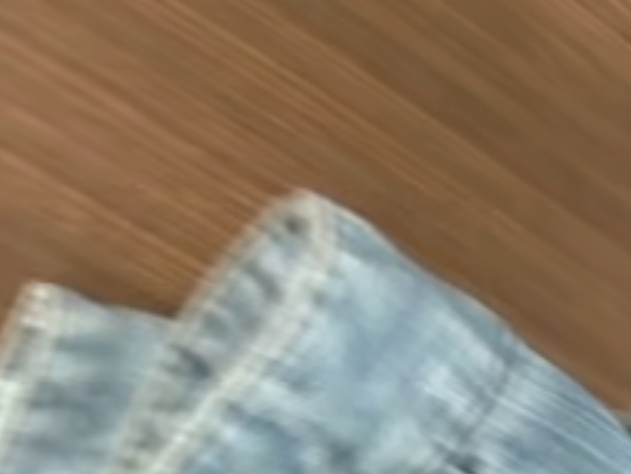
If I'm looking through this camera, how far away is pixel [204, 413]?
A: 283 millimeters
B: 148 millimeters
B
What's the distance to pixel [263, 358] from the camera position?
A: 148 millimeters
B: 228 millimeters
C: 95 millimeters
A
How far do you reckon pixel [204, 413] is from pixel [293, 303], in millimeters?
21 millimeters
